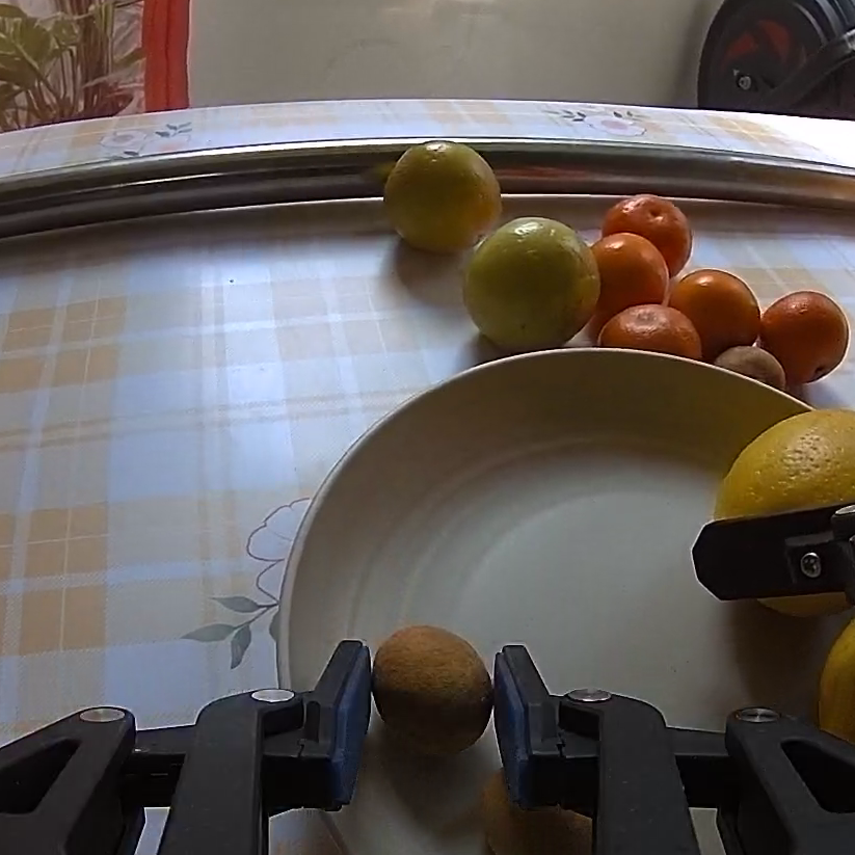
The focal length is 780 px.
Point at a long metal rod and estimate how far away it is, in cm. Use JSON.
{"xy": [346, 170], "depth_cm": 32.5}
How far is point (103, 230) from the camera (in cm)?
31.3
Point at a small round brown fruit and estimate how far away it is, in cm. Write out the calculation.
Location: (432, 691)
Opposite edges: (432, 626), (432, 755)
Apparent size = 755 - 626 = 129 px
Real size ~ 2.5 cm
Distance = focal length * real size / apparent size = 780 * 2.5 / 129 = 15.1 cm
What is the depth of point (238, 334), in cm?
27.2
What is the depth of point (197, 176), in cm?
31.1
